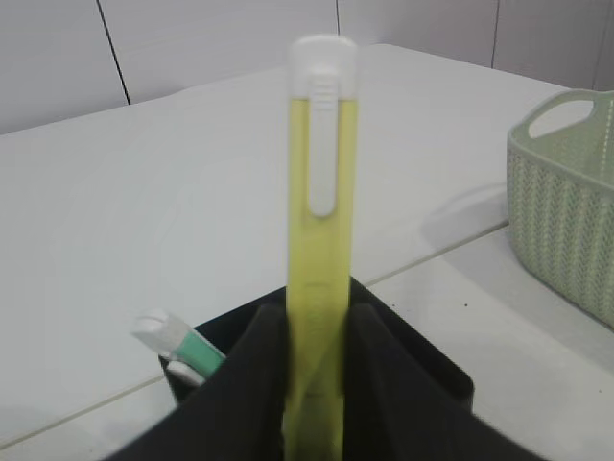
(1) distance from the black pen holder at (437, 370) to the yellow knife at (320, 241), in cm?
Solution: 7.1 centimeters.
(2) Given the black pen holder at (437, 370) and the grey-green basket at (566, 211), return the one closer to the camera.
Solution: The black pen holder.
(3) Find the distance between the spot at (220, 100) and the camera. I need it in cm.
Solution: 72.5 centimeters.
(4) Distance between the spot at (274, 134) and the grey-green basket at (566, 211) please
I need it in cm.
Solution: 38.4 centimeters.
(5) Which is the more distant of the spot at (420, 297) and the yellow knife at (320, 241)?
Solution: The spot at (420, 297).
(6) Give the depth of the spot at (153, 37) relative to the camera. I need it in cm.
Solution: 74.9 centimeters.
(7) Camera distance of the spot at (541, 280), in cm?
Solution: 31.8 centimeters.
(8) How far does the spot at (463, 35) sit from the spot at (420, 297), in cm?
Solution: 89.2 centimeters.
